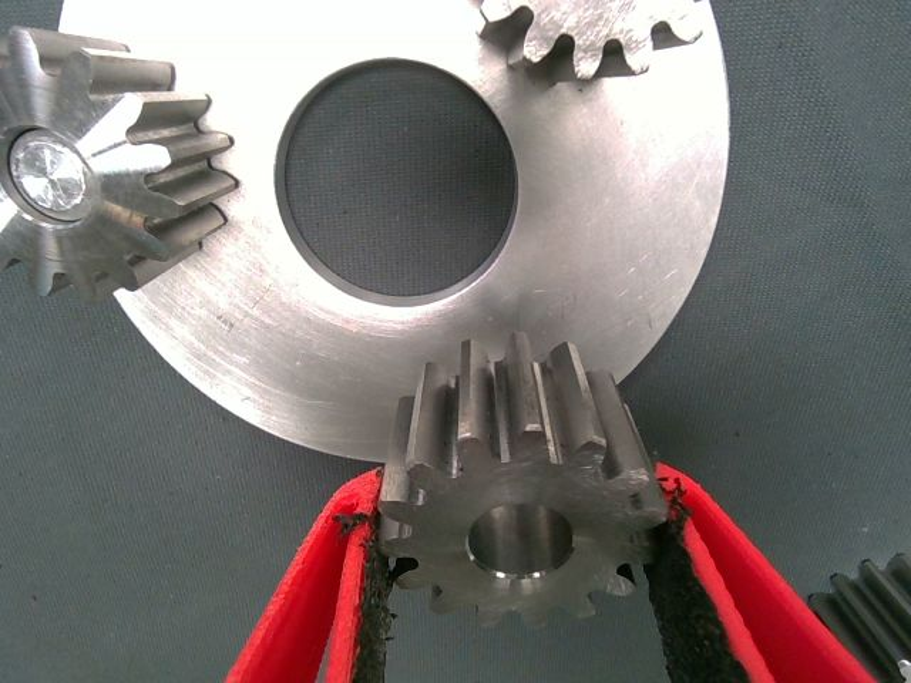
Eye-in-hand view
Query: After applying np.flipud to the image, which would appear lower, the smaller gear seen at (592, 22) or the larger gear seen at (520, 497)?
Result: The smaller gear.
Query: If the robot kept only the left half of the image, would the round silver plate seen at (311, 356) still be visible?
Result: Yes.
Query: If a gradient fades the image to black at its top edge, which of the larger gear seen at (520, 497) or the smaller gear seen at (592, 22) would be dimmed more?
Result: The smaller gear.
